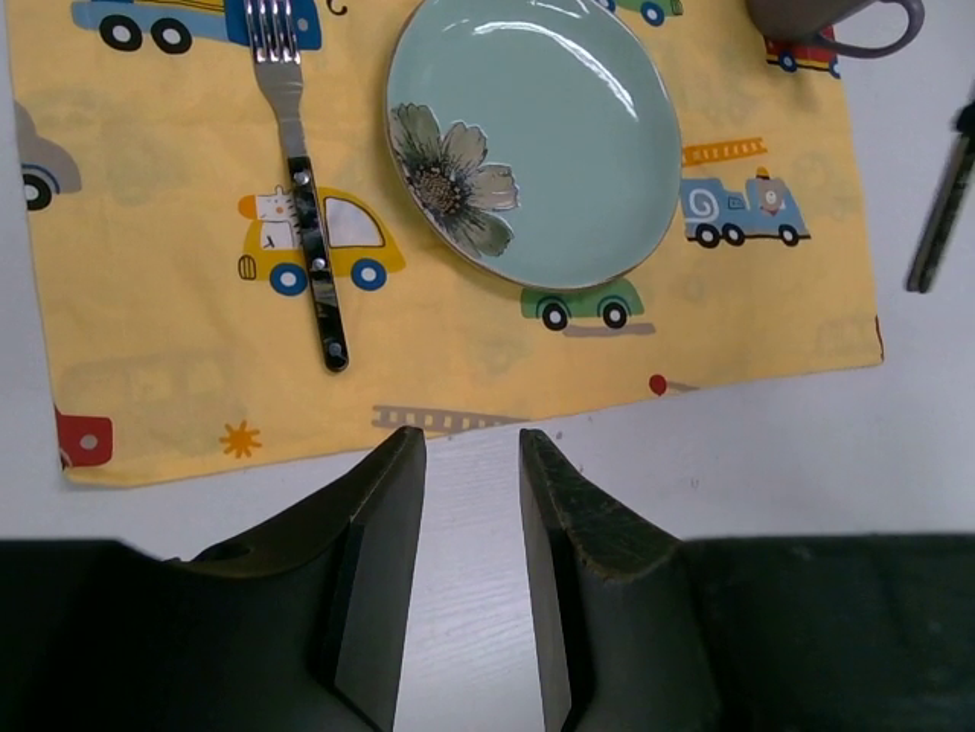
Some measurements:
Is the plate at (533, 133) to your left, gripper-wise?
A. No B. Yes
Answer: A
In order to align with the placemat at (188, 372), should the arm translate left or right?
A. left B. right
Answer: A
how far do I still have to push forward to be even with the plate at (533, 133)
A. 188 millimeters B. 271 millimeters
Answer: B
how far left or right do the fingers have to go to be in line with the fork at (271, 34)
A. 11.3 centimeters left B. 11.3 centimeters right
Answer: A
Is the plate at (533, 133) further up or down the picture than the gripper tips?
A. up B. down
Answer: A
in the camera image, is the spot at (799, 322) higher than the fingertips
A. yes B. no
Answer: A
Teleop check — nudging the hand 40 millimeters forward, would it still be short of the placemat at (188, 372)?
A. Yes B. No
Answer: A
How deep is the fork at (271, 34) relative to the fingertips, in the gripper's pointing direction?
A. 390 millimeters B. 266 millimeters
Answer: B
